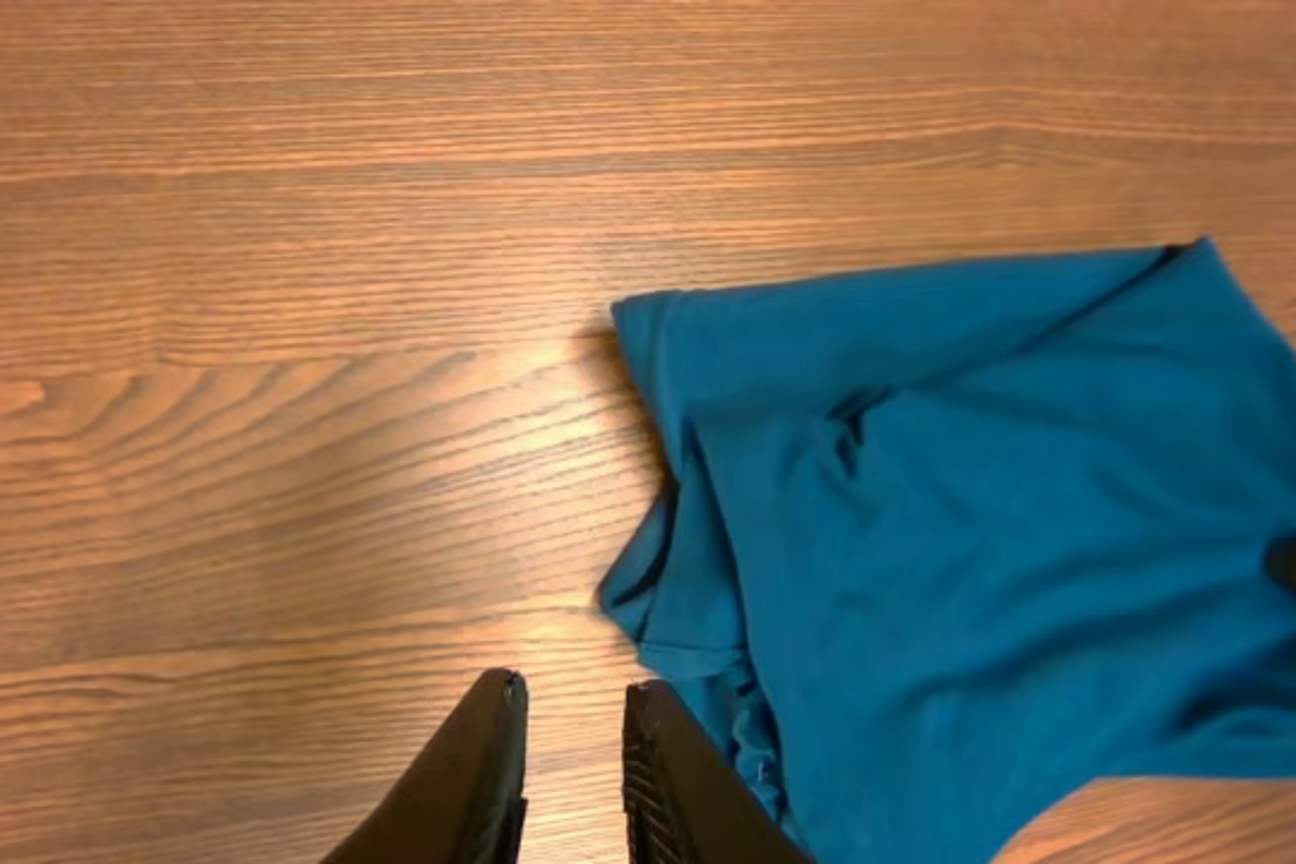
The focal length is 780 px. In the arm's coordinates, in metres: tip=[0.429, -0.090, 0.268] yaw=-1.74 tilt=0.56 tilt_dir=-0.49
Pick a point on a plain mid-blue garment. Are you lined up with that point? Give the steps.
Plain mid-blue garment: at (944, 596)
Going straight down, the gripper lands at: (466, 545)
Error right in the image ≈ 0.230 m
Error up in the image ≈ -0.025 m
Image right, in the arm's axes = (cos(yaw), sin(yaw)) = (cos(-1.74), sin(-1.74)) = (-0.168, -0.986)
Image up, in the arm's axes = (-sin(yaw), cos(yaw)) = (0.986, -0.168)
Move = error right × image right + error up × image up = 0.230 × (-0.168, -0.986) + (-0.025) × (0.986, -0.168) = (-0.063, -0.223) m
Goal = tip + move = (0.429, -0.090) + (-0.063, -0.223) = (0.366, -0.313) m
Distance to move = √((-0.063)² + (-0.223)²) = 0.232 m
Lined up (within 0.02 m)? 0.232 ≥ 0.02, so no
